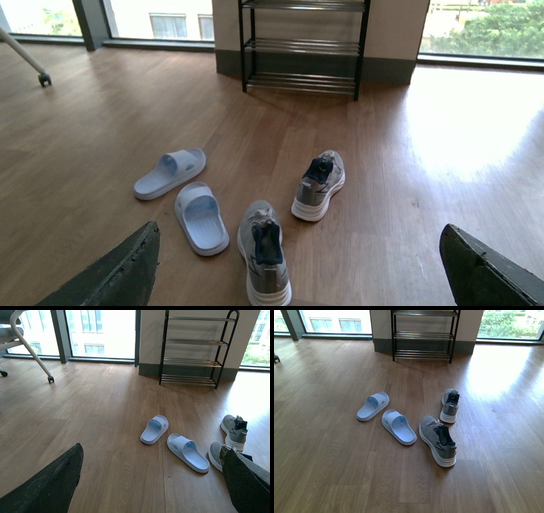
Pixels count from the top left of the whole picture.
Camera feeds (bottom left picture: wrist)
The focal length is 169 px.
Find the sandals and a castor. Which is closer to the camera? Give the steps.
Sandals: pixel (188, 452), depth ~ 72.1 cm
Castor: pixel (50, 378), depth ~ 148.9 cm
Depths: 72.1 < 148.9
Closer: sandals
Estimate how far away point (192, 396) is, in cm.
124.2
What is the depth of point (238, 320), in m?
1.281
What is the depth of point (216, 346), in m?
1.423
